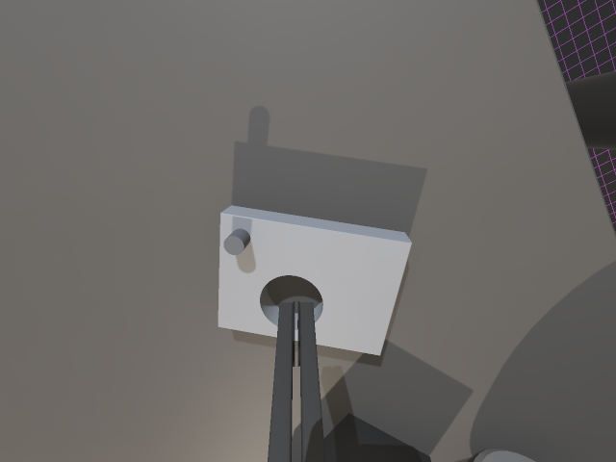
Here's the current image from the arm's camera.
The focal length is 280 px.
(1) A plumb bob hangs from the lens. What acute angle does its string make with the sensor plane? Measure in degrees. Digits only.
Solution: 70
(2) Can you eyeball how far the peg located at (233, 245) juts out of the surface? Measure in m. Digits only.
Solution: 0.012
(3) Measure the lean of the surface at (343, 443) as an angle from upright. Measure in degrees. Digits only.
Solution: 0
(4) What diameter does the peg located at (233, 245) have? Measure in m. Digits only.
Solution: 0.011
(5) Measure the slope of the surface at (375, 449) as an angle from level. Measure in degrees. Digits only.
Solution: 90
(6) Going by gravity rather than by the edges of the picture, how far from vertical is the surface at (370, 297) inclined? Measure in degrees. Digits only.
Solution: 90
